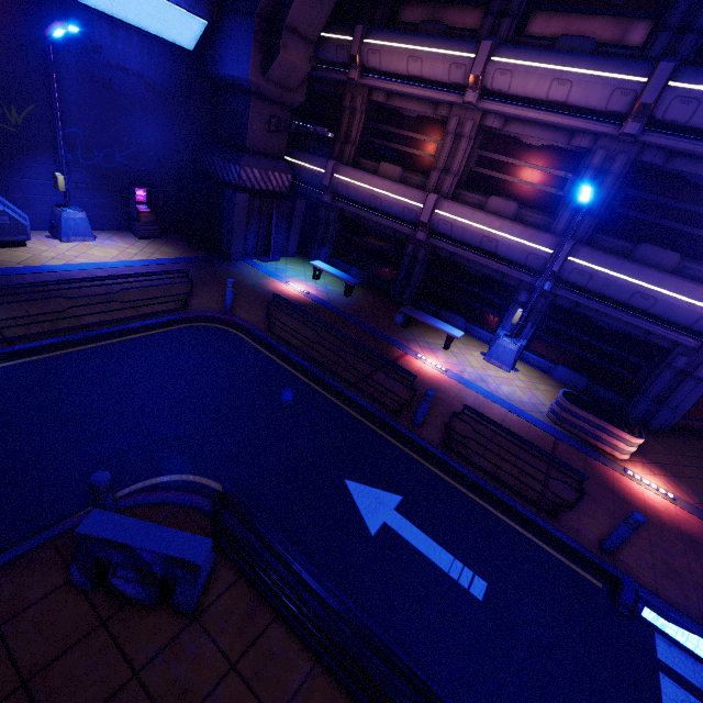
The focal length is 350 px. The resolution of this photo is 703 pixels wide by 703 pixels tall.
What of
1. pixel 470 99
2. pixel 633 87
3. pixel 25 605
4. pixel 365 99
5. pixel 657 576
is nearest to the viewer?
pixel 25 605

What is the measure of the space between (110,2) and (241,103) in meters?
4.37

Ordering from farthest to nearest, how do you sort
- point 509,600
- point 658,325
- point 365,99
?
point 365,99, point 658,325, point 509,600

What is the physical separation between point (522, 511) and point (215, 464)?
6.14m

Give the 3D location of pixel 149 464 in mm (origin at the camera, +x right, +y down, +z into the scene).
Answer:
(-3492, 1951, 6090)

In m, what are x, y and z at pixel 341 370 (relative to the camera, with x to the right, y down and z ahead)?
(-0.29, 0.54, 9.92)

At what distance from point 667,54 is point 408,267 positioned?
9593 mm

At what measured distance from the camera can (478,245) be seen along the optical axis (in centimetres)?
1305

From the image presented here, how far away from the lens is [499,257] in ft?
42.5

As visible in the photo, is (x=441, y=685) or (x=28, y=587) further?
(x=441, y=685)

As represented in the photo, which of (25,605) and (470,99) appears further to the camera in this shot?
(470,99)

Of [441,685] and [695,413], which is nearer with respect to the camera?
[441,685]

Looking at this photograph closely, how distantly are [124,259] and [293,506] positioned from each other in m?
11.1

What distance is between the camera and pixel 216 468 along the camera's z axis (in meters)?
6.37

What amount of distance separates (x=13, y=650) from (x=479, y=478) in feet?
24.6

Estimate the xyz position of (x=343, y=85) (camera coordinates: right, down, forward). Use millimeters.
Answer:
(-354, -11462, 15125)

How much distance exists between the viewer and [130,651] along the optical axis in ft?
12.7

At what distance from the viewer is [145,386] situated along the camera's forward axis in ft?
25.1

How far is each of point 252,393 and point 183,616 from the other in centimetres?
468

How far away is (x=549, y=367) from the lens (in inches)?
533

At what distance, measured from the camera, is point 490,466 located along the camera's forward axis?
320 inches

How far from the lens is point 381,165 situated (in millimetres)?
15047

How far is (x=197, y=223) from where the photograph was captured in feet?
49.6
